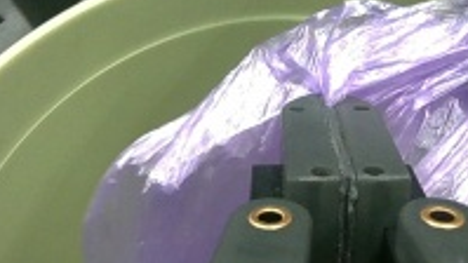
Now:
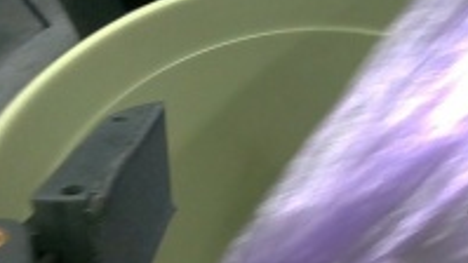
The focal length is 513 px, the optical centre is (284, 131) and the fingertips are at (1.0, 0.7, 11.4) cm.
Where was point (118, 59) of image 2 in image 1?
[36, 77]
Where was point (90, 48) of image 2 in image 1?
[1, 70]
